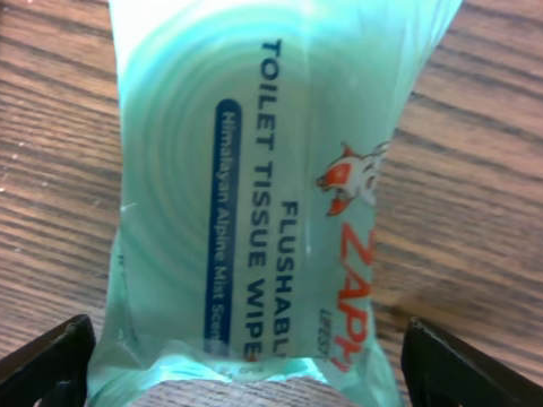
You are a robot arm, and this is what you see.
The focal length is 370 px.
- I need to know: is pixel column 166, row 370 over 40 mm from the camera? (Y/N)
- Y
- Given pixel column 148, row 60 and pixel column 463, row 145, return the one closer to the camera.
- pixel column 148, row 60
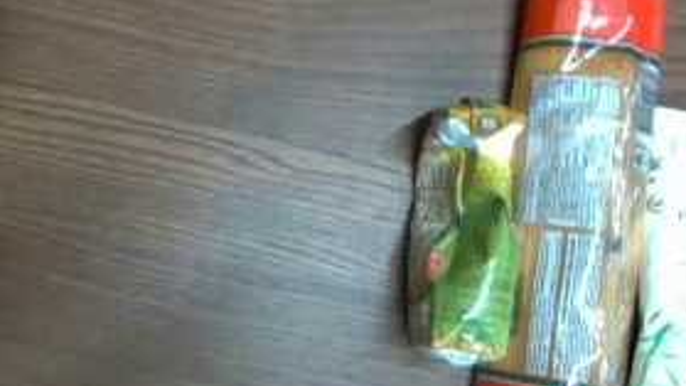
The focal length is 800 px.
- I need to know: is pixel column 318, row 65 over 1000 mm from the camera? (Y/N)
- N
